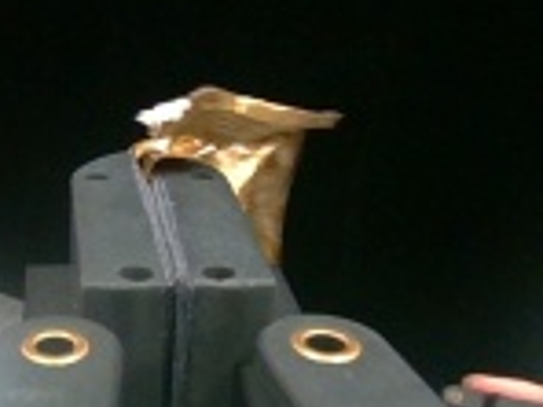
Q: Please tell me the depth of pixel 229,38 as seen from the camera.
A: roughly 44.8 in
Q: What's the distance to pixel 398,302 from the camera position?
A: roughly 48.6 in
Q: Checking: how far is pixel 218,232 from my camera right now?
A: roughly 3.9 in
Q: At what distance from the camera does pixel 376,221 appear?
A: roughly 47.1 in
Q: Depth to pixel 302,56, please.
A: roughly 44.4 in
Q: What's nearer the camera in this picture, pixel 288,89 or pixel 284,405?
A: pixel 284,405
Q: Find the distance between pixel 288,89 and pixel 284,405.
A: roughly 42.9 in
